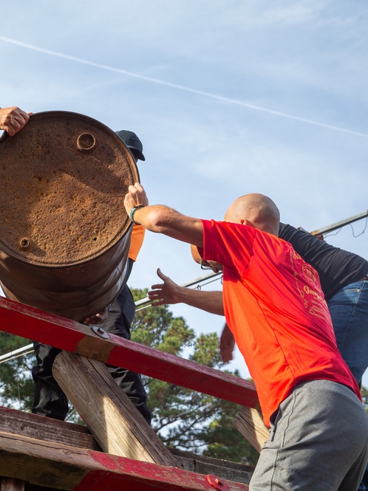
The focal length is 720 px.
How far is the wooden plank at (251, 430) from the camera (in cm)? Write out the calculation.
Edges: (238, 410), (266, 440)
Physical span ≈ 22.4 cm
Span in pixels = sqrt((266 - 238)^2 + (440 - 410)^2) = 41 px
Depth = focal length * physical span / span in pixels = 720 * 22.4 / 41 = 393.4 cm
